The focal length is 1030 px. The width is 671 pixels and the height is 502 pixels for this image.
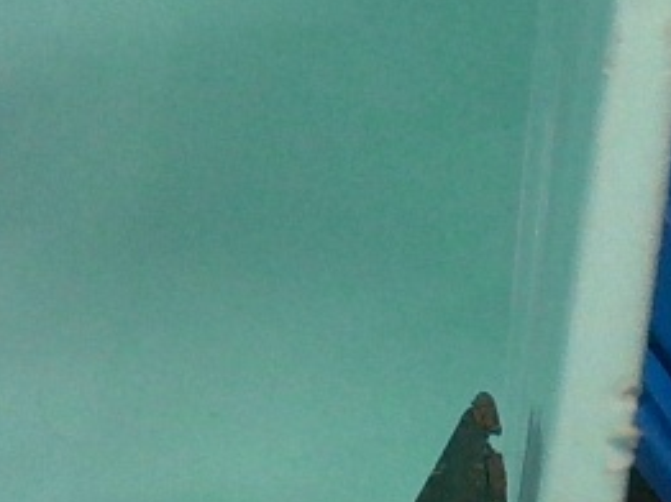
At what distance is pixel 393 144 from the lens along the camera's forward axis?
0.164 meters

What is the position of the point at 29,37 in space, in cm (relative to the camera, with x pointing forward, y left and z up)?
(17.3, 5.0, 3.5)

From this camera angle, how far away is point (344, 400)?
16.3cm

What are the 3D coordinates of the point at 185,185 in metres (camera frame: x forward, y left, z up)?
(0.173, 0.024, 0.011)

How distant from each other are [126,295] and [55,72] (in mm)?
39

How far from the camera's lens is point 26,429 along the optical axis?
6.83 inches

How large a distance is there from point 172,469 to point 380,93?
68mm

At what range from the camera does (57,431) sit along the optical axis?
173 millimetres

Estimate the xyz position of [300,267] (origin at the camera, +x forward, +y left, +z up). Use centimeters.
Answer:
(16.9, 0.5, -0.3)

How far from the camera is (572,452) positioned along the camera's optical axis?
0.070 metres

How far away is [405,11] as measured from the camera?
16.3 centimetres

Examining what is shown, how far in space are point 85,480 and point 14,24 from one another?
0.246ft

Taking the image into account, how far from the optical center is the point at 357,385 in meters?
0.162

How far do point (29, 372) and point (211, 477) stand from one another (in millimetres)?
36

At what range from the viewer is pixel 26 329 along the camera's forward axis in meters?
0.176

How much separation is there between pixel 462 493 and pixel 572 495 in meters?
0.015

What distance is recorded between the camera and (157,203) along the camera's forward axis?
174 mm
